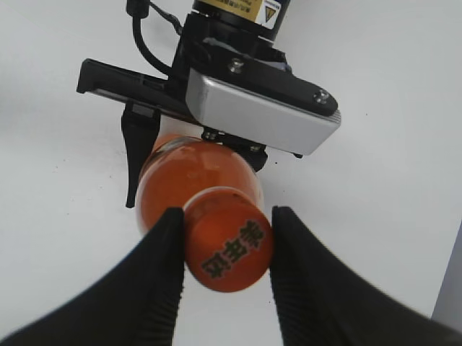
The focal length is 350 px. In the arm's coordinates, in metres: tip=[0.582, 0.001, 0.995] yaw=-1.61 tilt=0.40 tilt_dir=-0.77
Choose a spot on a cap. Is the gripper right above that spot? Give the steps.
Cap: at (229, 242)
Going straight down, the gripper lands at: (229, 234)
Gap right in the image ≈ -0.003 m
Gap up in the image ≈ 0.002 m
Image right, in the arm's axes = (cos(yaw), sin(yaw)) = (cos(-1.61), sin(-1.61)) = (-0.039, -0.999)
Image up, in the arm's axes = (-sin(yaw), cos(yaw)) = (0.999, -0.039)
Move = gap right · image right + gap up · image up = -0.003 · (-0.039, -0.999) + 0.002 · (0.999, -0.039) = (0.002, 0.003) m
Goal = tip + move = (0.582, 0.001) + (0.002, 0.003) = (0.584, 0.004) m
Distance to move = √(0.002² + 0.003²) = 0.004 m
Lined up (within 0.02 m)? 0.004 < 0.02, so yes
